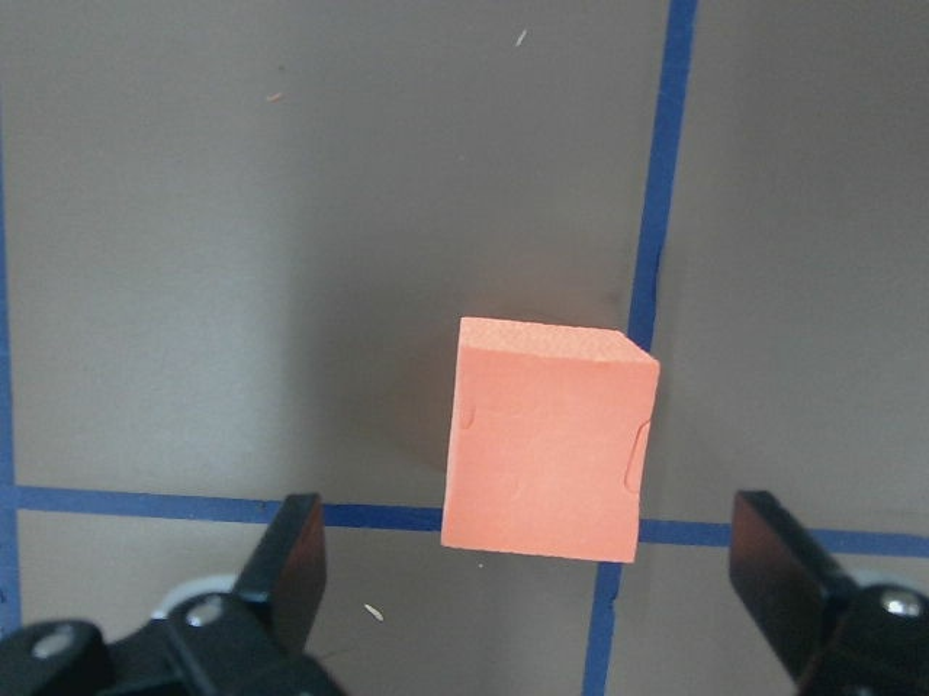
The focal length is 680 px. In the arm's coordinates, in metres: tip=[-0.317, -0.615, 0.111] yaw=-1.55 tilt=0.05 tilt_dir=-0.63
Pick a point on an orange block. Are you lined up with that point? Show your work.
Orange block: pixel (550, 440)
Where the gripper would land: (514, 453)
Gap right in the picture ≈ 0.011 m
Gap up in the picture ≈ 0.004 m
Picture right, in the arm's axes = (cos(yaw), sin(yaw)) = (cos(-1.55), sin(-1.55)) = (0.021, -1.000)
Picture up, in the arm's axes = (-sin(yaw), cos(yaw)) = (1.000, 0.021)
Move = gap right · picture right + gap up · picture up = 0.011 · (0.021, -1.000) + 0.004 · (1.000, 0.021) = (0.004, -0.011) m
Target = tip + move = (-0.317, -0.615) + (0.004, -0.011) = (-0.313, -0.626) m
Distance to move = √(0.004² + (-0.011)²) = 0.012 m
Lined up (within 0.02 m)? 0.012 < 0.02, so yes
